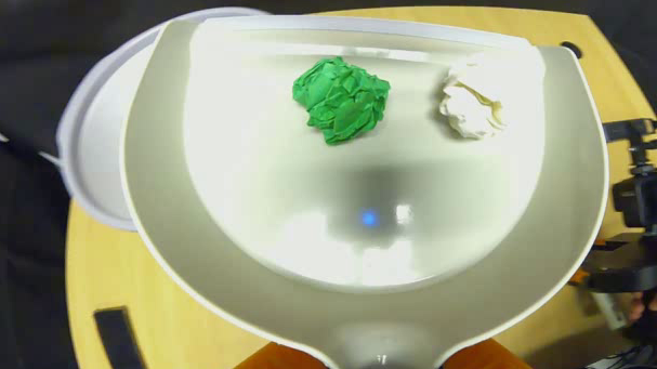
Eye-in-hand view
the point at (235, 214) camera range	135 millimeters
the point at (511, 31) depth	378 millimeters
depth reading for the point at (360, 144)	138 millimeters
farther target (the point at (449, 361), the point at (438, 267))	the point at (438, 267)
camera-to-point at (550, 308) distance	257 millimeters
